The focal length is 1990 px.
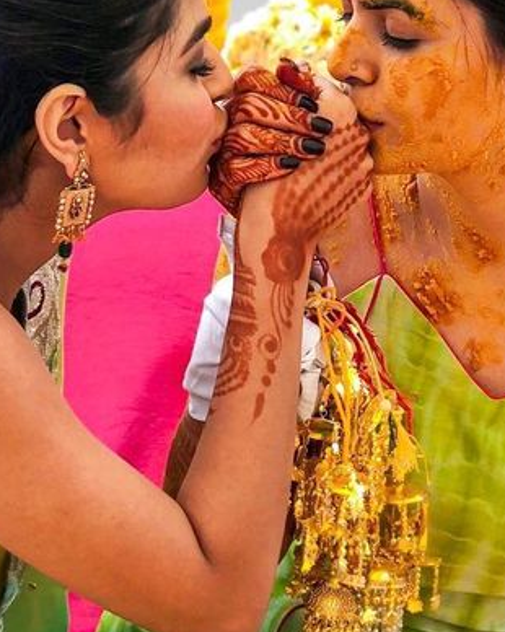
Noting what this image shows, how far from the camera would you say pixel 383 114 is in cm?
166

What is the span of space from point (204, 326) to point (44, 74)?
32 cm

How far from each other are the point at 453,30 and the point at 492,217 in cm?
21

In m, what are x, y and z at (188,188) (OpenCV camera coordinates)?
(-0.05, -0.10, 1.58)

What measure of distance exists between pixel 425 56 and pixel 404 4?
5 cm

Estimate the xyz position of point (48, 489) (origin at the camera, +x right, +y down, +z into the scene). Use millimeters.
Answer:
(-150, 127, 1457)

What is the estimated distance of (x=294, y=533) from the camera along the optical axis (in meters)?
1.77

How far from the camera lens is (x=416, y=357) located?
179 centimetres

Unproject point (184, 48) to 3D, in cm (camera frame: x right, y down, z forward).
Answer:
(-5, -21, 156)

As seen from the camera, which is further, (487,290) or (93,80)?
(487,290)

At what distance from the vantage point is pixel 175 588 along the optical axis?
4.92 ft

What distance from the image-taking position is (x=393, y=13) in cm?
164

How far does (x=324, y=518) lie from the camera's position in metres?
1.63

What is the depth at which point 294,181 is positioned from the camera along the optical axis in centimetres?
158

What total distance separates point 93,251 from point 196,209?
19 centimetres

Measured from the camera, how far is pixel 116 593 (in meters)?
1.49

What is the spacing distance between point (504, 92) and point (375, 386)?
27 cm

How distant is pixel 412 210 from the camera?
1.83 m

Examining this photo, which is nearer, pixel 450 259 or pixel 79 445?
pixel 79 445

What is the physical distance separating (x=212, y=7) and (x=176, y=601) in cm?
170
